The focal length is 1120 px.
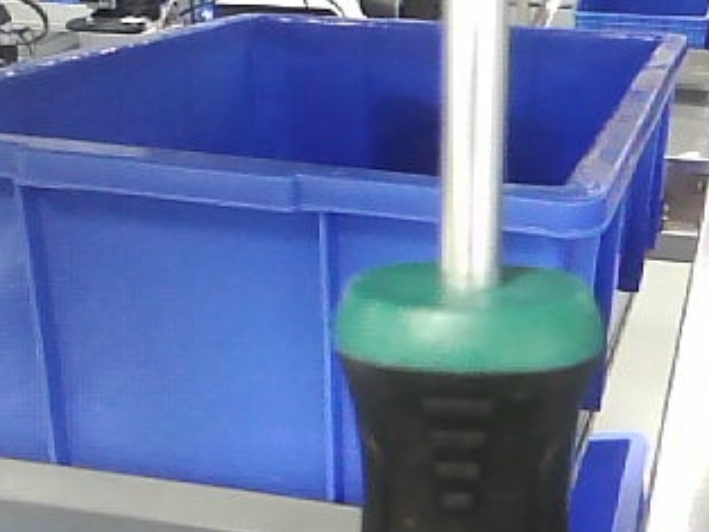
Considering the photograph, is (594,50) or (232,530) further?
(594,50)

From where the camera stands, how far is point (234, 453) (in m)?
0.49

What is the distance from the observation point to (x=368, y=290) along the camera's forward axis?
4.05 inches

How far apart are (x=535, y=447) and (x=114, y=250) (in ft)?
1.31

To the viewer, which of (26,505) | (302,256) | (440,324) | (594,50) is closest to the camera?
(440,324)

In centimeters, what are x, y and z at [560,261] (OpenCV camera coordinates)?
(7.8, -0.2, 41.8)

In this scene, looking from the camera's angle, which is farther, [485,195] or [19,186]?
[19,186]

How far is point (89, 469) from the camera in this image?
51.5cm

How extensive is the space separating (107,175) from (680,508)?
0.27 m

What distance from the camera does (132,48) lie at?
28.71 inches

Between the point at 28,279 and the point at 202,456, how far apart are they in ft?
0.34

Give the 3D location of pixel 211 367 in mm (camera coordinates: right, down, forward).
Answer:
(-60, 44, 483)

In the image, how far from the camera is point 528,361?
9.3 cm

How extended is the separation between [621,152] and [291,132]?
1.579 feet

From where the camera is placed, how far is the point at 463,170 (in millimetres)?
104

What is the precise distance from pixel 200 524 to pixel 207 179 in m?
0.15

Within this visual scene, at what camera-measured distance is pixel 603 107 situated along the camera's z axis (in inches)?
31.99

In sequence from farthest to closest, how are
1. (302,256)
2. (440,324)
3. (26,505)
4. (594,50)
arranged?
(594,50) → (26,505) → (302,256) → (440,324)

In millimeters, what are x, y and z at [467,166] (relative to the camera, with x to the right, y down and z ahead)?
(11, -9, 104)

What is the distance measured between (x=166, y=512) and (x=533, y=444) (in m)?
0.42

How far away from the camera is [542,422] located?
0.307 feet

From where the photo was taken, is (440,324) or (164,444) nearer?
(440,324)

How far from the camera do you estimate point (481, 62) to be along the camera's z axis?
0.329 ft
